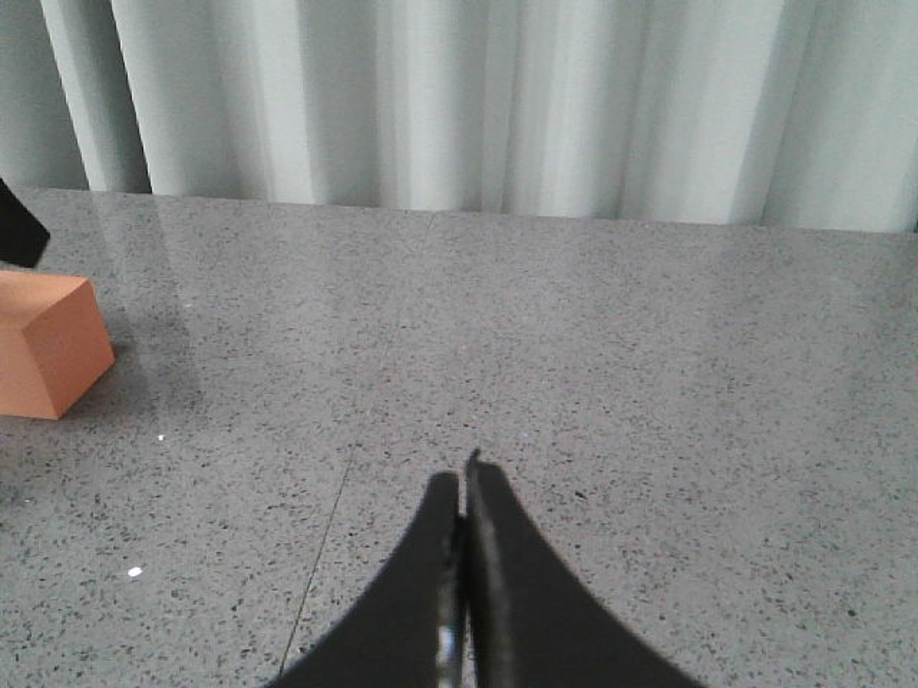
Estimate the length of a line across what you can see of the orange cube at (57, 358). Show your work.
True span ≈ 8.3 cm
Endpoints: (57, 275), (57, 417)
Span in pixels = 417 - 275 = 142 px
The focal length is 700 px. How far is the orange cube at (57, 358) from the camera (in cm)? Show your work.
Depth = focal length * true span / span in pixels = 700 * 8.3 / 142 = 40.9 cm
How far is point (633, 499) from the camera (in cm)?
36.1
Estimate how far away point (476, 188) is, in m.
0.675
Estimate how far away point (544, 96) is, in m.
0.623
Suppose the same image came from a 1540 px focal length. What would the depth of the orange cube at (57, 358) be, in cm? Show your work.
Depth = focal length * true span / span in pixels = 1540 * 8.3 / 142 = 90.0 cm
